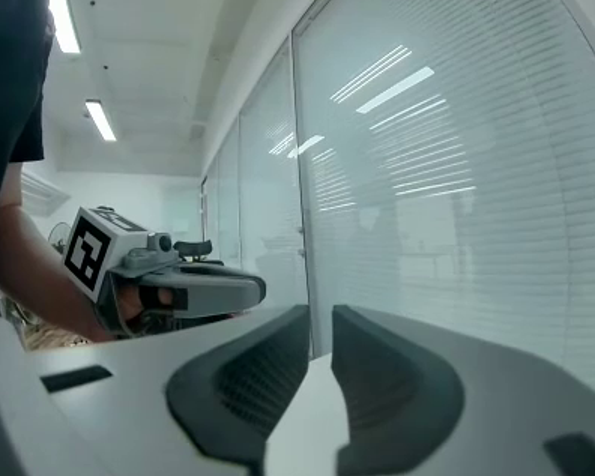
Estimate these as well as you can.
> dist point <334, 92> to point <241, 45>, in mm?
2252 mm
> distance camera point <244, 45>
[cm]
193.8 cm
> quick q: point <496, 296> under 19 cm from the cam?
no
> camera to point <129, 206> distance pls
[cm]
402.6 cm
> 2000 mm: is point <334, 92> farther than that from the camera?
no
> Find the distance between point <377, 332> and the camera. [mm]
87 mm
